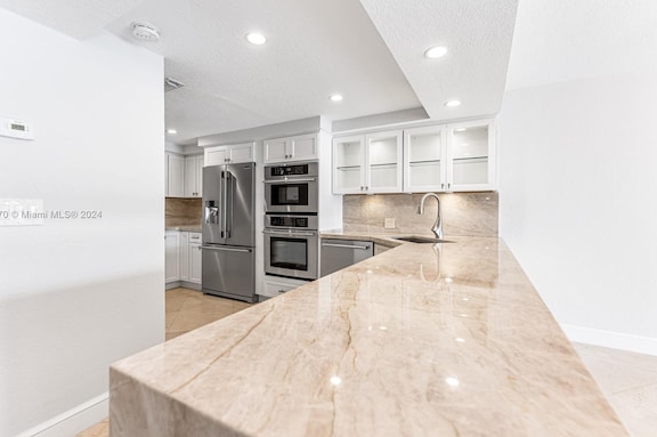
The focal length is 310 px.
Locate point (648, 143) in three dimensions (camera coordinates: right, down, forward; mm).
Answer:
(2643, -625, 2643)

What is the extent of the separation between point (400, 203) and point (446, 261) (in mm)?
2158

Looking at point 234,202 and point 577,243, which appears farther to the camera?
point 234,202

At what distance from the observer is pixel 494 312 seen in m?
0.79

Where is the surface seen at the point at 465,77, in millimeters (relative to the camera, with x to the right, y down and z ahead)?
(918, -949, 2102)

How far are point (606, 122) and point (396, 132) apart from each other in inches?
71.1

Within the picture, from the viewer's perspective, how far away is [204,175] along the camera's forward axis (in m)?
4.30

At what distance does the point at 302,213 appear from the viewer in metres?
3.67

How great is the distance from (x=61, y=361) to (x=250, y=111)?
263 cm

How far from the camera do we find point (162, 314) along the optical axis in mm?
2115

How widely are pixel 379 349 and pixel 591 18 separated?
2.51 metres

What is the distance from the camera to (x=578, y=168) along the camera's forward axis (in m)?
2.86

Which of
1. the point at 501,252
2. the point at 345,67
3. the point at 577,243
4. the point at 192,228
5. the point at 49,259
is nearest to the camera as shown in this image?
the point at 49,259

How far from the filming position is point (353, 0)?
1.60 m

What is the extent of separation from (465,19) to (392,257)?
1.19m

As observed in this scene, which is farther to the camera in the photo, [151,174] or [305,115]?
[305,115]

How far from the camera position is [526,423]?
363mm

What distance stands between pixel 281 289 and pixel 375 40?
2.87m

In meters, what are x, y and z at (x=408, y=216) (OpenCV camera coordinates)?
(0.93, -0.03, 3.63)

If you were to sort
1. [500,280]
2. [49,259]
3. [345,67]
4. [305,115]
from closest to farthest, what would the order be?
[500,280] → [49,259] → [345,67] → [305,115]

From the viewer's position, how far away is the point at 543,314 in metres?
0.77

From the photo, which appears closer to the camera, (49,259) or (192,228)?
(49,259)

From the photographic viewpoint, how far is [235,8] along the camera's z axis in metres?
1.65
